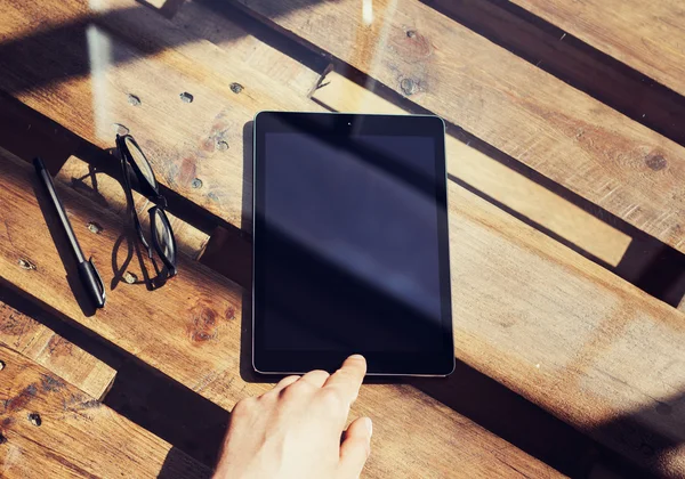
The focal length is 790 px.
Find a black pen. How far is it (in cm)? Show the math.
Location: (82, 265)
Endpoints: (35, 157), (102, 306)
Size in the image = √((102 - 35)² + (306 - 157)²) = 163 px
Physical size ≈ 13.9 cm
Depth = focal length × physical size / size in the image = 790 × 13.9 / 163 = 67.4 cm
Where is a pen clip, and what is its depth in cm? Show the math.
Location: (98, 281)
Endpoints: (90, 257), (105, 299)
Size in the image = √((105 - 90)² + (299 - 257)²) = 45 px
Physical size ≈ 3.9 cm
Depth = focal length × physical size / size in the image = 790 × 3.9 / 45 = 68.5 cm
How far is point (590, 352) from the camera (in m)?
0.701
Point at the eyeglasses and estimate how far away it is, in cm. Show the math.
Location: (152, 194)
Endpoints: (125, 135), (174, 275)
Size in the image = √((174 - 125)² + (275 - 135)²) = 148 px
Physical size ≈ 13.1 cm
Depth = focal length × physical size / size in the image = 790 × 13.1 / 148 = 69.9 cm
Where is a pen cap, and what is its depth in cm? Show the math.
Location: (93, 283)
Endpoints: (83, 261), (102, 306)
Size in the image = √((102 - 83)² + (306 - 261)²) = 49 px
Physical size ≈ 4.1 cm
Depth = focal length × physical size / size in the image = 790 × 4.1 / 49 = 66.1 cm
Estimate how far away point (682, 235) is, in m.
0.728
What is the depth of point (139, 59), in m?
0.716
